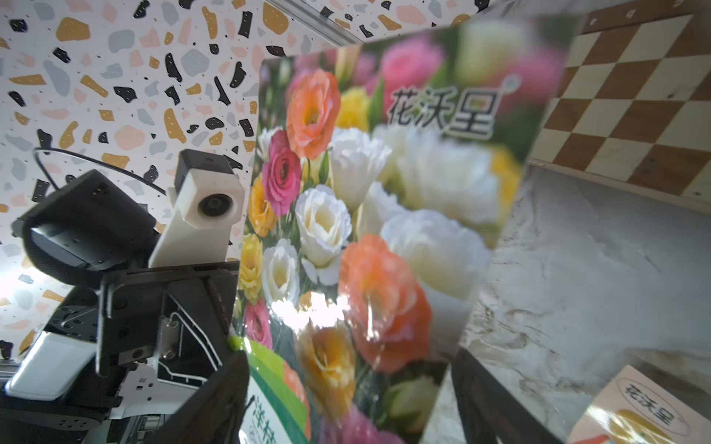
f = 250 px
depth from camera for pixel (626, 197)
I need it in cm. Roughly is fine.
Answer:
Around 18 centimeters
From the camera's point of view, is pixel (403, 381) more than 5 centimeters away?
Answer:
Yes
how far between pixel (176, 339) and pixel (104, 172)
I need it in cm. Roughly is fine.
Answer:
Around 68 centimeters
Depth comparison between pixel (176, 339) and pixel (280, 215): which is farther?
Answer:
Pixel (176, 339)
